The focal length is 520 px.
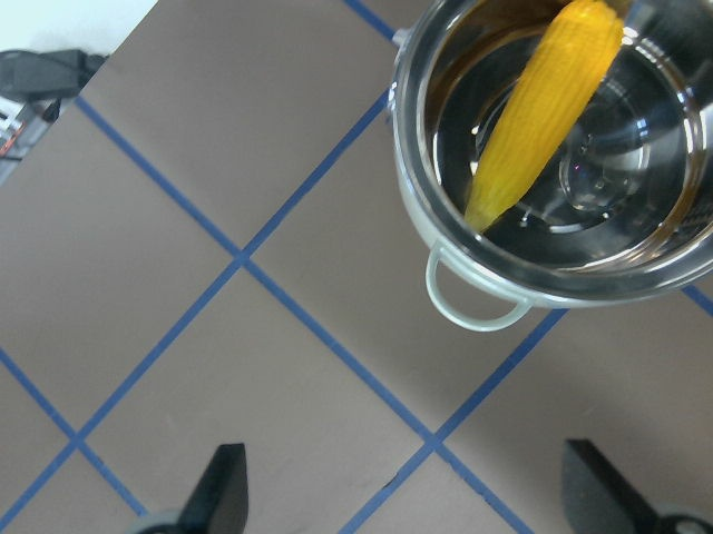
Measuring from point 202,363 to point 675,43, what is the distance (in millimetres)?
446

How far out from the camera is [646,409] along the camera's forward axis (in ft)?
1.362

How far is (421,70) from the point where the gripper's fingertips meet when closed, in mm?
256

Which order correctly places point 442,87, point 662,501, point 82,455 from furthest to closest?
1. point 82,455
2. point 662,501
3. point 442,87

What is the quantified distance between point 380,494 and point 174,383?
0.691 ft

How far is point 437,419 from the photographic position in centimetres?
43.9

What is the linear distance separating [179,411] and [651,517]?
436 mm

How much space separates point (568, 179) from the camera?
15.32 inches

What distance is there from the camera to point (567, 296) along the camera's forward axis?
12.14 inches

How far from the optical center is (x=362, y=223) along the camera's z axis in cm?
45.7

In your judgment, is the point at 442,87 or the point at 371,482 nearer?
the point at 442,87

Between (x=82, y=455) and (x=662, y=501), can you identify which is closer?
(x=662, y=501)

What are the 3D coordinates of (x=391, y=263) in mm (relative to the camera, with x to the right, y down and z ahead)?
(26, -3, 451)

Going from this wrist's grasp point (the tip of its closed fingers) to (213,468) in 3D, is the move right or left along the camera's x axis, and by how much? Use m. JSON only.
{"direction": "left", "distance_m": 0.049}

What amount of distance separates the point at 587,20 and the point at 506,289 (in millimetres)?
188

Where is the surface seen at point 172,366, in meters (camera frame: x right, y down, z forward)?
(-0.175, 0.093, 0.475)

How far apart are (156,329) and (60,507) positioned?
0.194 meters

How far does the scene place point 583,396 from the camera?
0.423 meters

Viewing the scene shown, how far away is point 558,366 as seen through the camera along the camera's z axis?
1.400 ft

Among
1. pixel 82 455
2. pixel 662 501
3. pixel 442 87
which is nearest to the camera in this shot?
pixel 442 87

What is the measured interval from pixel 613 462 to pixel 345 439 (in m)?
0.220

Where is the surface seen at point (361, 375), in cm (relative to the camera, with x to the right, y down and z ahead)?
(0.0, 9.6, 45.0)

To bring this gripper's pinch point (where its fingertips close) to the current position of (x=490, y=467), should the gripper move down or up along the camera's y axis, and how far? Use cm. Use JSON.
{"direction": "down", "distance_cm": 11.1}

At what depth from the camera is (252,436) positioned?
1.512 feet

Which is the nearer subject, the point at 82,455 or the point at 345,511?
the point at 345,511

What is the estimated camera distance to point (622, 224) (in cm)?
37.9

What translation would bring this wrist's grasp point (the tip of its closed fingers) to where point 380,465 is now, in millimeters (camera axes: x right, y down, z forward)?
(5, 114, 283)
